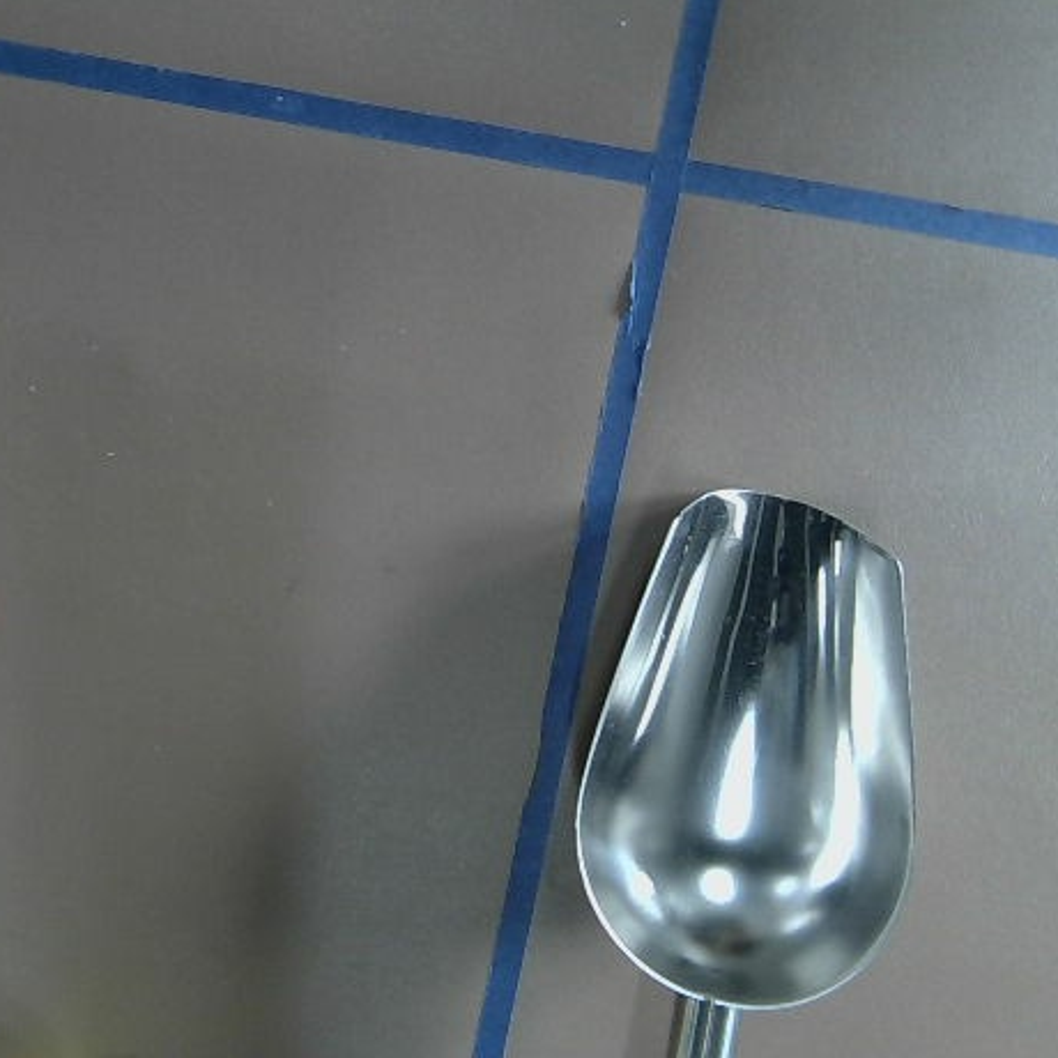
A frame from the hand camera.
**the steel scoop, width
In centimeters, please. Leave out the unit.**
9.8

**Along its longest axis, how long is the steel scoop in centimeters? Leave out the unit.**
15.2

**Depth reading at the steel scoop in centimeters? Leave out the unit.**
32.1

